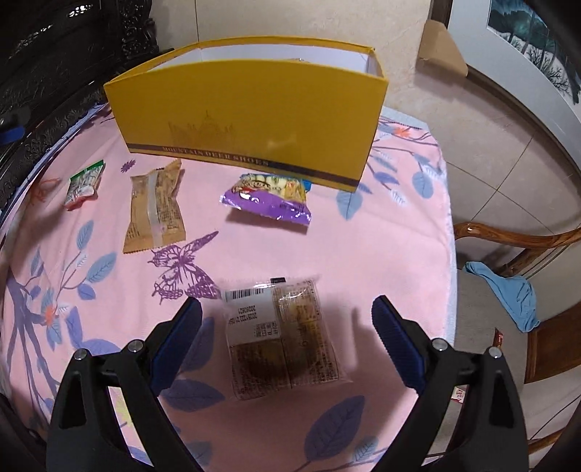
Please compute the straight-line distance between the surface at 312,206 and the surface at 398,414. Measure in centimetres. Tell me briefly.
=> Straight-line distance, the surface at 312,206 to the surface at 398,414: 19cm.
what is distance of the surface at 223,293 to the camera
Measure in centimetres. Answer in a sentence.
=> The surface at 223,293 is at a depth of 16cm.
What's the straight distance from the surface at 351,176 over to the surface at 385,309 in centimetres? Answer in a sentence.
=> Between the surface at 351,176 and the surface at 385,309, the distance is 14cm.
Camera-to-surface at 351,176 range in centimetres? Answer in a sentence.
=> The surface at 351,176 lies at roughly 20cm from the camera.
